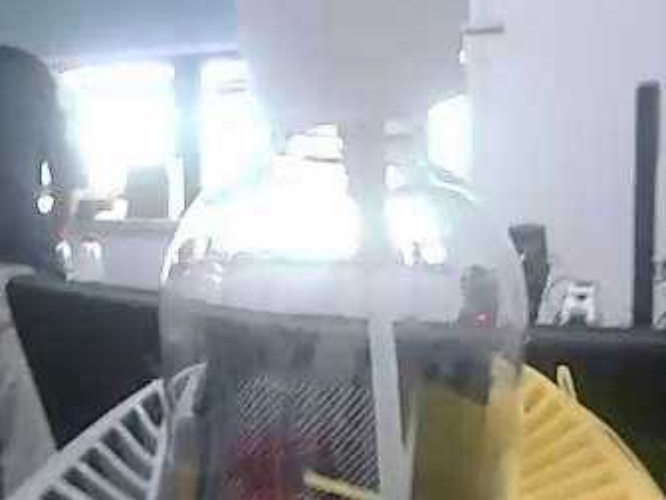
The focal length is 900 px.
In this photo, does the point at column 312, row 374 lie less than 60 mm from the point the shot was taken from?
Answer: No.
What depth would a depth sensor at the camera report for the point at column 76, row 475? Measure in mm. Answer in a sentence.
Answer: The camera depth at the point at column 76, row 475 is 99 mm.
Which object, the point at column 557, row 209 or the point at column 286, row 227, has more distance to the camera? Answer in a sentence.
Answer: In terms of distance to the camera, between the point at column 557, row 209 and the point at column 286, row 227 the larger belongs to the point at column 557, row 209.
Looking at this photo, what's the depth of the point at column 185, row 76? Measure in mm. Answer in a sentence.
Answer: The estimated depth of the point at column 185, row 76 from the camera is 2669 mm.
